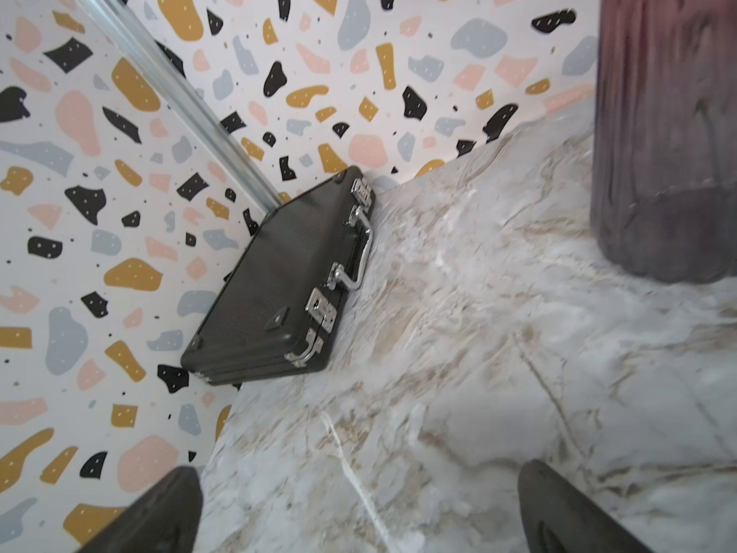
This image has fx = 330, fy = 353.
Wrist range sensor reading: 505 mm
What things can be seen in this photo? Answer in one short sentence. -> A black case with silver latches and a purplish translucent container sit on a marbled surface by a terrazzo-patterned wall, with dark gripper tips at the bottom edge.
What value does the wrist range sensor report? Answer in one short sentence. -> The wrist range sensor reports 505 mm.
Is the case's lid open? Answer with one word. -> No
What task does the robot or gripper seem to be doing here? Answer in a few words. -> Possibly reaching toward tabletop objects
Horizontal alignment with the closed black case at 279,286 requires moving which way, left or right? Answer in JSON. -> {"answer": "left"}
From where the fingers are now, what move reaches the purple vase at 704,137? Give all three directions. Give it in mm. Answer in JSON. Count right and up and forward as positive. -> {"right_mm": 162, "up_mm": 78, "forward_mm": 106}
